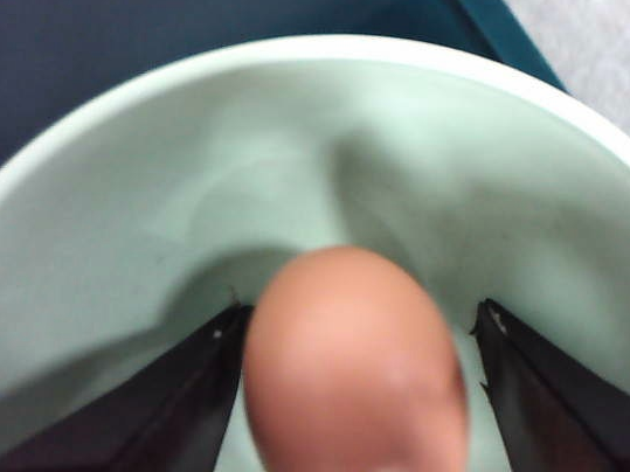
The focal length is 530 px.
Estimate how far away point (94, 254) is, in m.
0.097
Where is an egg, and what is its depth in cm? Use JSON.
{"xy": [354, 387], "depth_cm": 9.2}
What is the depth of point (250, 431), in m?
0.100
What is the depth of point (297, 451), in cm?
9.1
